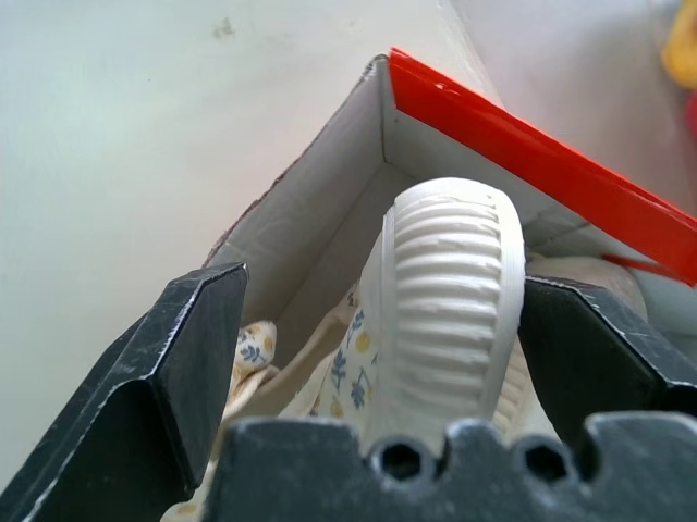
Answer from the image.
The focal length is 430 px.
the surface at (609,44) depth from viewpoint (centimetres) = 19.9
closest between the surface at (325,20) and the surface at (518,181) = surface at (518,181)
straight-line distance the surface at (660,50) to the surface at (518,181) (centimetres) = 13.2
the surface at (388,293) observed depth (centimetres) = 9.1
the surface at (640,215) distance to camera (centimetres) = 11.7
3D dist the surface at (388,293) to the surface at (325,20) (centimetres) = 17.4
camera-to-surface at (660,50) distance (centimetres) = 19.8
